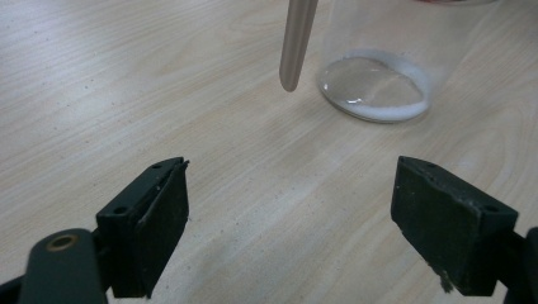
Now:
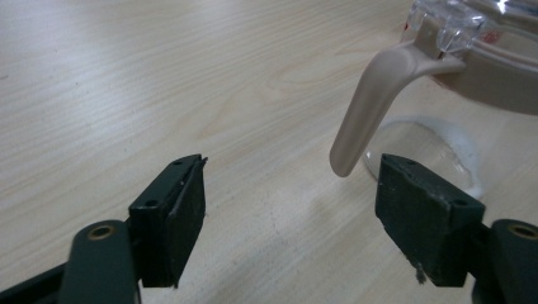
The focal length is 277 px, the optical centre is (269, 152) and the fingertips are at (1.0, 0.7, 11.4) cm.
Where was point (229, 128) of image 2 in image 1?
[189, 65]
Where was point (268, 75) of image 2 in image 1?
[230, 19]
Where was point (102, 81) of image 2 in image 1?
[62, 29]
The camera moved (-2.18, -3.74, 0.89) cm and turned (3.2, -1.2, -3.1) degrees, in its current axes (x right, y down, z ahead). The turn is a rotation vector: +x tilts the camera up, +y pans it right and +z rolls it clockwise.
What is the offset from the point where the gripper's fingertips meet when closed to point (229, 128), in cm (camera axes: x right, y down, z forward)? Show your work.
In image 1: (189, 65)
Lens distortion: small
Without the rotation = (189, 65) rotated by (-3.2, 1.2, 3.1) degrees = (201, 78)
Shift in y = 78 - 128 = -50 px
Pixels from centre = 78 - 152 = -74 px
Depth = (focal length × move down - pixels from centre × move ahead) / shift = (277 × (-3.74) - (-74) × 0.89) / (-50) = (-1035.98 - (-65.86)) / (-50) = -970.12 / (-50) = 19.4 cm
Right of the camera = (x - centre x) × depth / focal length = (229 - 269) × 19.4 / 277 = -2.8 cm
Down from the camera = (y - centre y) × depth / focal length = (128 - 152) × 19.4 / 277 = -1.7 cm
Offset = (right, down, depth) - fingertips = (-2.8, -1.7, 19.4) - (1.0, 0.7, 11.4) = (-3.8, -2.4, 8.0) cm
Between the fingers? no
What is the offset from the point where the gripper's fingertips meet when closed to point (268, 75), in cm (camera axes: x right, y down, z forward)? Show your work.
In image 1: (230, 19)
Lens distortion: small
Without the rotation = (230, 19) rotated by (-3.2, 1.2, 3.1) degrees = (243, 36)
Shift in y = 36 - 75 = -39 px
Pixels from centre = 36 - 152 = -116 px
Depth = (focal length × move down - pixels from centre × move ahead) / shift = (277 × (-3.74) - (-116) × 0.89) / (-39) = (-1035.98 - (-103.24)) / (-39) = -932.74 / (-39) = 23.9 cm
Right of the camera = (x - centre x) × depth / focal length = (268 - 269) × 23.9 / 277 = -0.1 cm
Down from the camera = (y - centre y) × depth / focal length = (75 - 152) × 23.9 / 277 = -6.6 cm
Offset = (right, down, depth) - fingertips = (-0.1, -6.6, 23.9) - (1.0, 0.7, 11.4) = (-1.1, -7.3, 12.5) cm
Between the fingers? no
